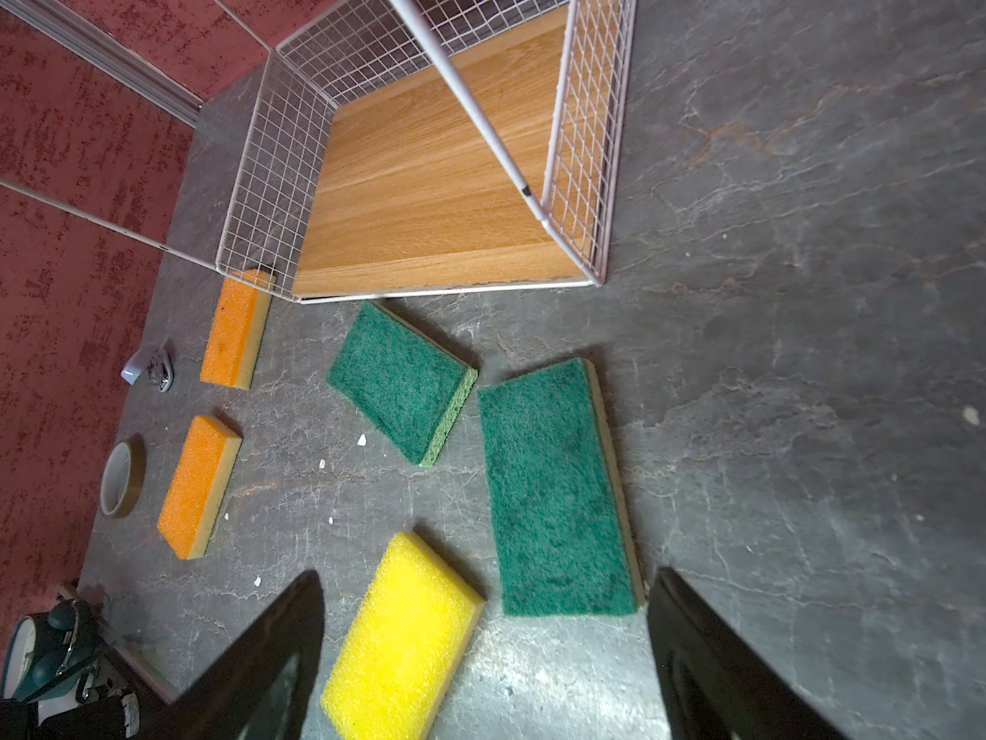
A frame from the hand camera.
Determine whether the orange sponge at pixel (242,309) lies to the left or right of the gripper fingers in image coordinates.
left

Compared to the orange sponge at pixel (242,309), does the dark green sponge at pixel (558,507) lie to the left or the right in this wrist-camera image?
right

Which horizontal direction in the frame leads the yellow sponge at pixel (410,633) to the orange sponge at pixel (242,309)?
left

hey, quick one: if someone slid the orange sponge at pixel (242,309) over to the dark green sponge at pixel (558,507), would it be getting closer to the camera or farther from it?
closer

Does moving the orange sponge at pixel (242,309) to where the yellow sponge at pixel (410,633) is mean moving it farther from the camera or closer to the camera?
closer

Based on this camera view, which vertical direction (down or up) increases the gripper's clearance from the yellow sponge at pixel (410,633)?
up

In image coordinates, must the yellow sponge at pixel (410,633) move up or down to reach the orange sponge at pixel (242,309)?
up

